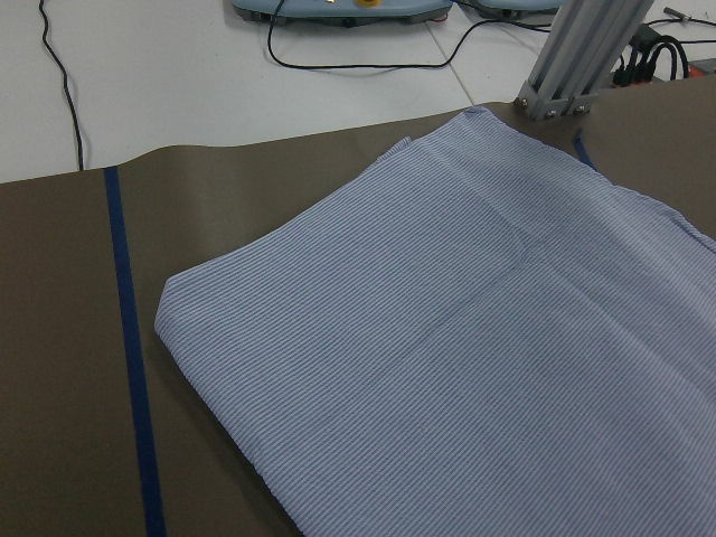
### depth of the aluminium post at (571, 56)
42.7 centimetres

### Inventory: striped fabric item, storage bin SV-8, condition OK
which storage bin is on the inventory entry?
SV-8

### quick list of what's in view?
Striped cloth, brown surface, blue tape, metal post, black cables, light blue equipment, white floor

### How far does the shirt at (471, 337) lie from the point of view of this shot?
36.5 centimetres

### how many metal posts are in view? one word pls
One

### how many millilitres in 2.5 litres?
2500 ml

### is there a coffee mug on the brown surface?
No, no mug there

### How far is pixel (22, 387) from me, looking through this camera?
31.7 centimetres

### I need to know if pixel (216, 403) is closer than 70 centimetres to the camera.
yes

